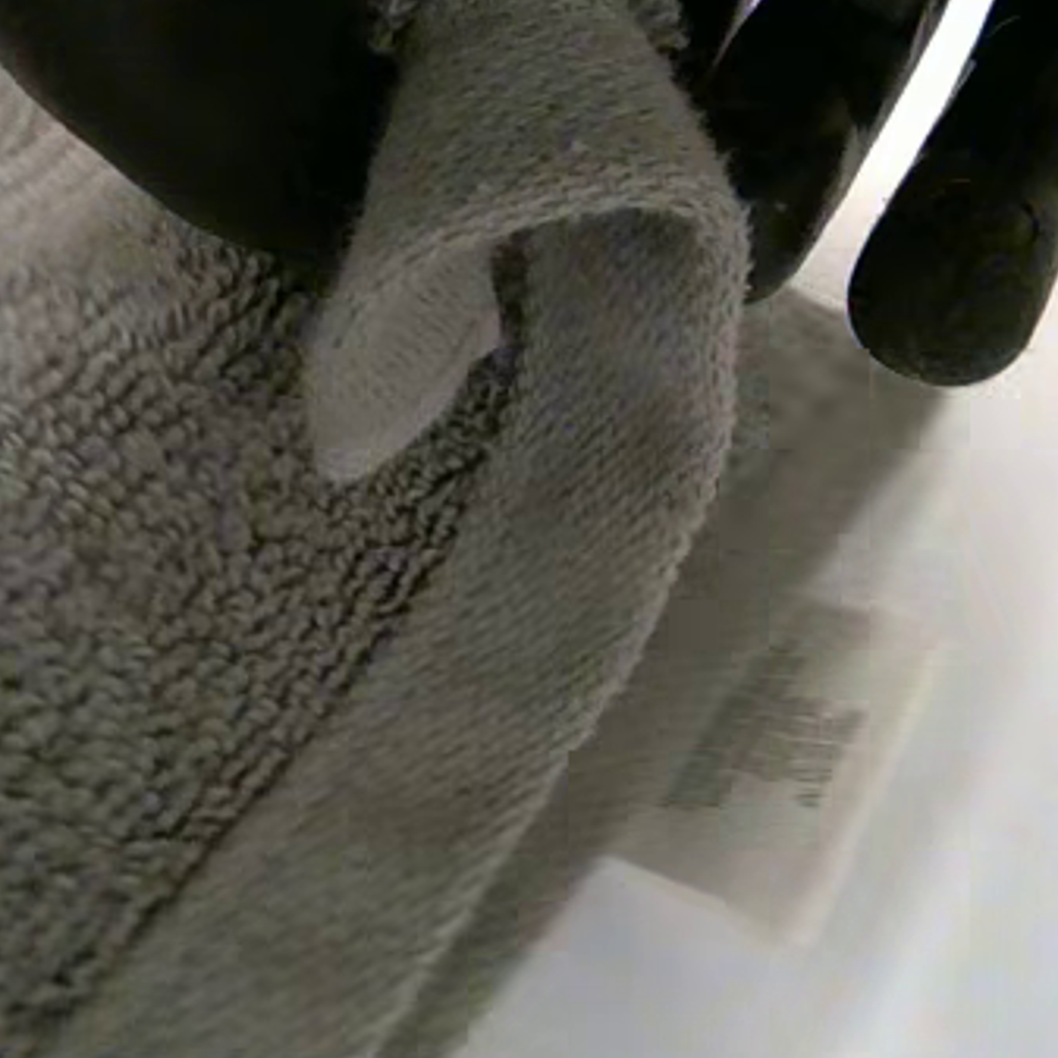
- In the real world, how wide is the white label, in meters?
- Approximately 0.021 m.
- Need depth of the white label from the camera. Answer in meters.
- It's 0.149 m away.
